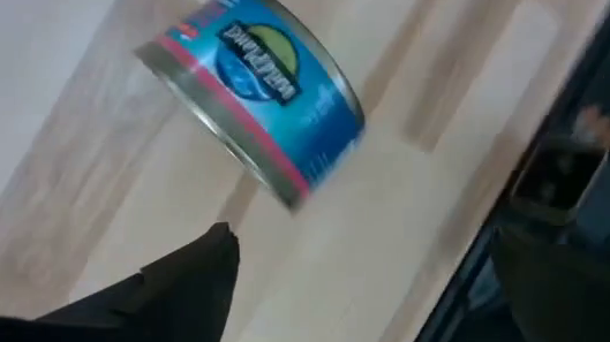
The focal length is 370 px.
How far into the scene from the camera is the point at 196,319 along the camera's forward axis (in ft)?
0.262

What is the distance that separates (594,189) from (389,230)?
10.4 centimetres

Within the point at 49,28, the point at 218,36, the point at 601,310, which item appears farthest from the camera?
the point at 49,28

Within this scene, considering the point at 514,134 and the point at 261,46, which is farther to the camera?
the point at 514,134

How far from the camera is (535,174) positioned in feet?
0.670

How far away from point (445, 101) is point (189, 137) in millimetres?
140

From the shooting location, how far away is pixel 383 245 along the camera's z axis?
0.696 ft

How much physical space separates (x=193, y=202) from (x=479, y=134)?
16.5 centimetres

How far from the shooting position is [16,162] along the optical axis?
0.584 feet

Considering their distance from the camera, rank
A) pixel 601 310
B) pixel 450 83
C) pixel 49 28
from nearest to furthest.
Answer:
1. pixel 601 310
2. pixel 49 28
3. pixel 450 83

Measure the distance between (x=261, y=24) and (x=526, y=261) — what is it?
4.19 inches

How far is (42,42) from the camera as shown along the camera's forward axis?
0.174 meters

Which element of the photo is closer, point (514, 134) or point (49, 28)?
point (49, 28)

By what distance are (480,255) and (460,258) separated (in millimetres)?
13

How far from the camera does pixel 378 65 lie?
19.9cm

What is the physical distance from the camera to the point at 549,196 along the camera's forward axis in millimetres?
190

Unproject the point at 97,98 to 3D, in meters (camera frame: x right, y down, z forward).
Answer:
(-0.096, -0.034, 0.180)

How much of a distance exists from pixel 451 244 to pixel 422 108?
0.275 feet

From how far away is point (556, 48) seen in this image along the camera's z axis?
0.705 feet

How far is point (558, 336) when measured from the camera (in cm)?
7.5

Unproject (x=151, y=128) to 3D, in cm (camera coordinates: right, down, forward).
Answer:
(-7.3, -2.0, 18.5)

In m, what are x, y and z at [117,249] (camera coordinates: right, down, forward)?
(-0.092, 0.039, 0.190)
